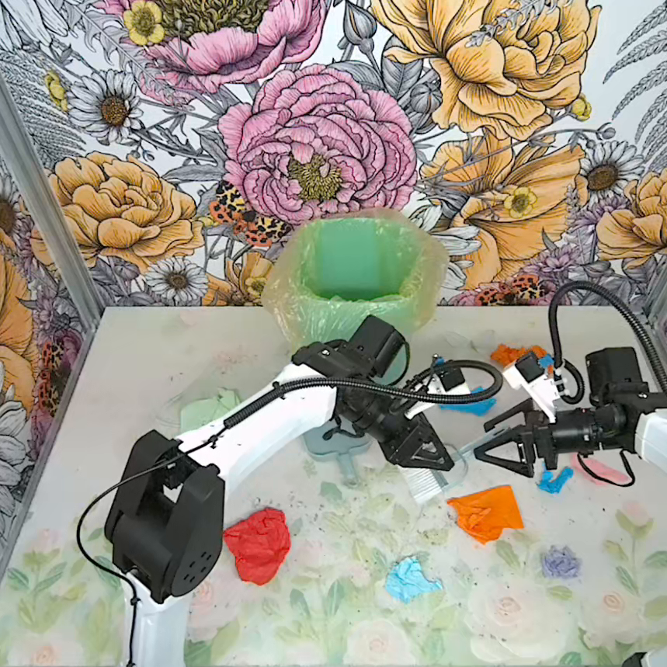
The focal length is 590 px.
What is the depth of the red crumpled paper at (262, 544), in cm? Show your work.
Edges: (249, 514), (274, 574)
Actual span ≈ 9.6 cm
Span in pixels = √((274 − 249)² + (574 − 514)²) = 65 px
Distance from the camera = focal length × actual span / span in pixels = 590 × 9.6 / 65 = 87.1 cm
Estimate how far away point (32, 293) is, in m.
1.031
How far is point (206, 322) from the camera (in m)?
1.231
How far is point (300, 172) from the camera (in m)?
1.022
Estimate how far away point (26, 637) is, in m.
0.818
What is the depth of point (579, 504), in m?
0.961
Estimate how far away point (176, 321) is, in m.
1.218
